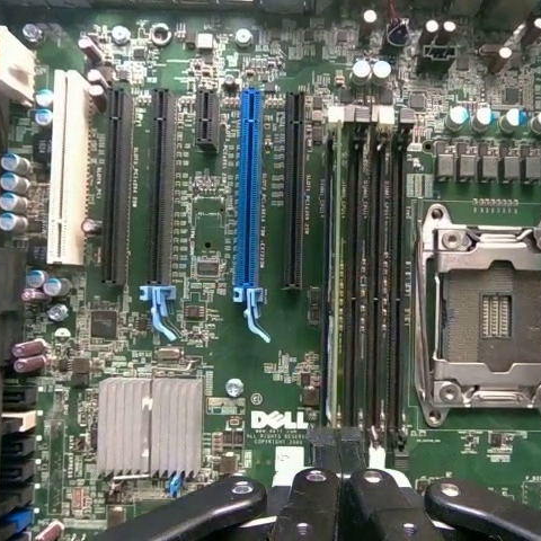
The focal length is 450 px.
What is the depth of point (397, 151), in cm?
20.7
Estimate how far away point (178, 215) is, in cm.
20.9
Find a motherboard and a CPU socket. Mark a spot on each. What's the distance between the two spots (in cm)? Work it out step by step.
Motherboard: at (225, 338), depth ≈ 20.7 cm
CPU socket: at (503, 307), depth ≈ 20.9 cm
Offset in the image plane ≈ 13.1 cm
Depth offset = 20.9 − 20.7 = 0.2 cm
Distance = √(offset in the image plane² + depth offset²) = √(13.1² + 0.2²) = 13.1 cm
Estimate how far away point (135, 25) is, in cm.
21.1
